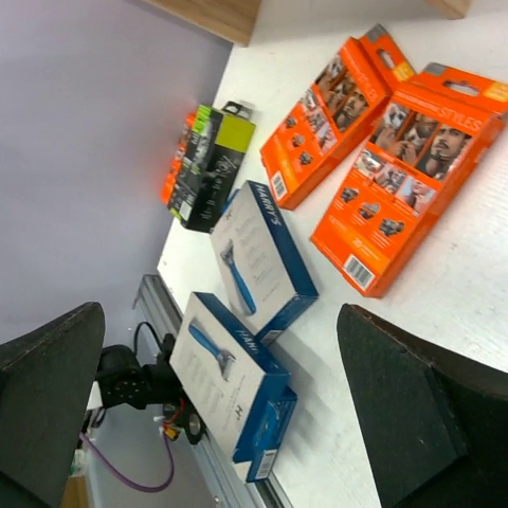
### whats the distance to the blue razor at (227,254) from the gripper fingers
The fingertips are 417 mm from the blue razor at (227,254).

### How much reach is still needed along the approach axis to get level with the orange pack at (446,115)?
213 mm forward.

### Tell me which way, left or right, the TCP should go for the orange pack at (446,115).
I'd say right.

